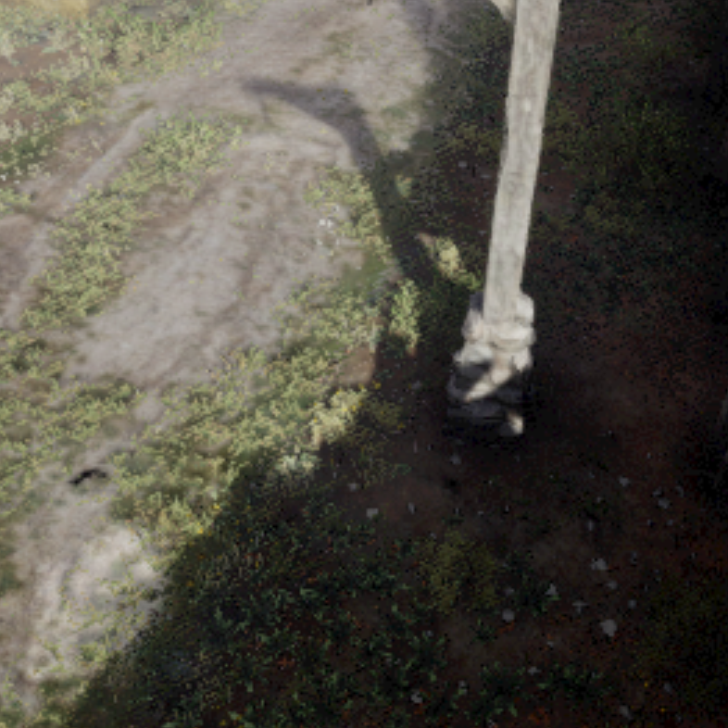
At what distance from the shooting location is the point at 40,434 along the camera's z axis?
328 inches

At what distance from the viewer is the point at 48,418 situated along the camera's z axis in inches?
339

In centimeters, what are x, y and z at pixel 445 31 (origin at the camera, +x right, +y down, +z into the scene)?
(132, -547, 1402)

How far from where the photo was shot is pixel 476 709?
6.69 m

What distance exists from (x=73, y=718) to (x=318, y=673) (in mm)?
1541

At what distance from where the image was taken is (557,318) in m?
9.50

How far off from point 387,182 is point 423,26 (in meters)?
4.44

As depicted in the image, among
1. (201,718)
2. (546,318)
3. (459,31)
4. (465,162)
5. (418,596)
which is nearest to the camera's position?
(201,718)

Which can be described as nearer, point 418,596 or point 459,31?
point 418,596

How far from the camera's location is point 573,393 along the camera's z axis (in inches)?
345

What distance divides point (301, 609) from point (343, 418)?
1.83m

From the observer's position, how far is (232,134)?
38.9 ft

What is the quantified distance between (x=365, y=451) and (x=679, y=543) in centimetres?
284

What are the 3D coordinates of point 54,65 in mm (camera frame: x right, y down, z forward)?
(-4289, -4309, 13209)

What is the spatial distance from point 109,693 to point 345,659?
1.54 m

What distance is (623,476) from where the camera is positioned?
25.8 feet

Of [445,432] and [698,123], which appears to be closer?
[445,432]

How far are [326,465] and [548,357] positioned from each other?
2.50m

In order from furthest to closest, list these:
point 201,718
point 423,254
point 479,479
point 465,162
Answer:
1. point 465,162
2. point 423,254
3. point 479,479
4. point 201,718

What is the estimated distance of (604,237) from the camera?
1049 centimetres

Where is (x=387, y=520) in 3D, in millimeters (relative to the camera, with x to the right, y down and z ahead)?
(267, 1239, 7869)

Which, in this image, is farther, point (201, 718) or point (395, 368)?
point (395, 368)

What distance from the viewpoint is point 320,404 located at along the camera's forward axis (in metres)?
8.57
